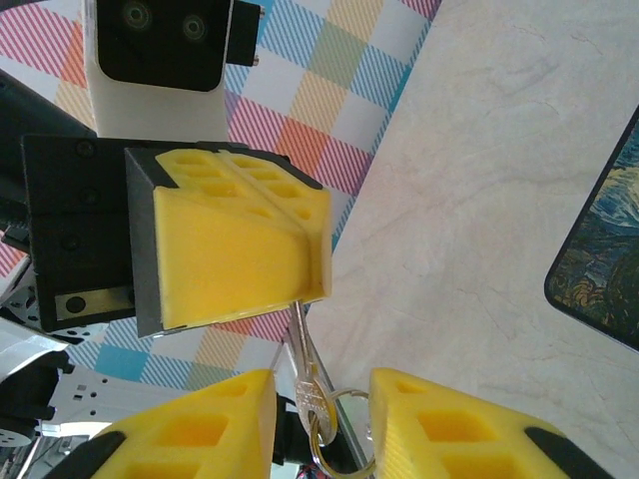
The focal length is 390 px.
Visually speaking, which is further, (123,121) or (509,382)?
(509,382)

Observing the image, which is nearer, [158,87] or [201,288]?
[201,288]

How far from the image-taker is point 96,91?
13.0 cm

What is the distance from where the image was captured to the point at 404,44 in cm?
71.4

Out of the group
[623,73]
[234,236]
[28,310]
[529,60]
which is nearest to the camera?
[234,236]

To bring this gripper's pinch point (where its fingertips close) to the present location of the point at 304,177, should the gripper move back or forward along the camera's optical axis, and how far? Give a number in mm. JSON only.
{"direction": "forward", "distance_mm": 31}

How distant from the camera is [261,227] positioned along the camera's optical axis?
0.279ft

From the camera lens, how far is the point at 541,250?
0.33 meters

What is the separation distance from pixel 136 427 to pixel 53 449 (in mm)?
1073

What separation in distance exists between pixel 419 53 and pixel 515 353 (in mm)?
535

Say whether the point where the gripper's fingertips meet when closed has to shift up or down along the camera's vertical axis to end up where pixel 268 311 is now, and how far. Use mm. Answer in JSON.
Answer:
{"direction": "up", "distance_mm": 19}

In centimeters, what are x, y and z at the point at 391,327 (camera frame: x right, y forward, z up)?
(9.6, 49.1, -10.9)

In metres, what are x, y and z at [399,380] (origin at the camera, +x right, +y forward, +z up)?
(0.018, 0.082, -0.029)

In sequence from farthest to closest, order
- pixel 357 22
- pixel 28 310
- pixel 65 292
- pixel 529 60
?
1. pixel 357 22
2. pixel 529 60
3. pixel 28 310
4. pixel 65 292

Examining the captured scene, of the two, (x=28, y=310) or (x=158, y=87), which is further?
(x=28, y=310)

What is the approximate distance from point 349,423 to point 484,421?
49.0 centimetres

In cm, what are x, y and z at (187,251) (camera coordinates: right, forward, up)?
(-2.9, 8.9, -0.3)

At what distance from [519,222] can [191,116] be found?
0.32 m

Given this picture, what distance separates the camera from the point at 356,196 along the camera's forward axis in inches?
30.72

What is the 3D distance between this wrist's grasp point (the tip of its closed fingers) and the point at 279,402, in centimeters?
45.7

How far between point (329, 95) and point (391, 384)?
27.33 inches

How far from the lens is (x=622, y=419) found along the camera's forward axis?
24.1 centimetres

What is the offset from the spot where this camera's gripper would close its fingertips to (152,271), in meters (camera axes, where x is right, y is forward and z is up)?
(-0.042, 0.005, 0.027)

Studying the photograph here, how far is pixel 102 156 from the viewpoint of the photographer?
12.7cm

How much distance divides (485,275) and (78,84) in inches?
25.35

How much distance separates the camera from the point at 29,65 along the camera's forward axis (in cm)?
58.6

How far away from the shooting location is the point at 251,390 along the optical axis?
0.256 feet
